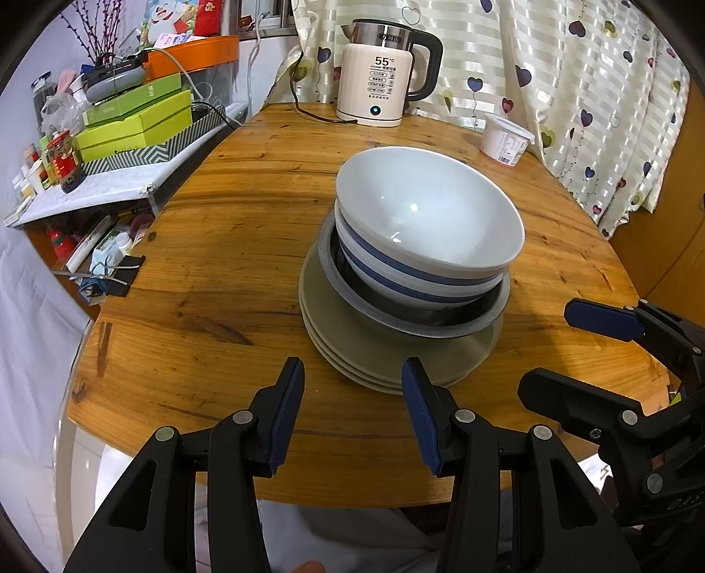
Now find how far the greenish plates seen at (x=396, y=352) is from the round wooden table seen at (x=220, y=273). [millimetres]
Answer: 160
Range to the greenish plates seen at (x=396, y=352) in millimetres?
Answer: 155
The round wooden table seen at (x=220, y=273): more than 150 mm from the lens or not? (Y/N)
Answer: Y
Find the depth of pixel (x=530, y=210). [millimetres]
Answer: 348
Taking depth into account, what's the distance between pixel (x=285, y=76) and pixel (x=409, y=190) in millimetres?
Answer: 544
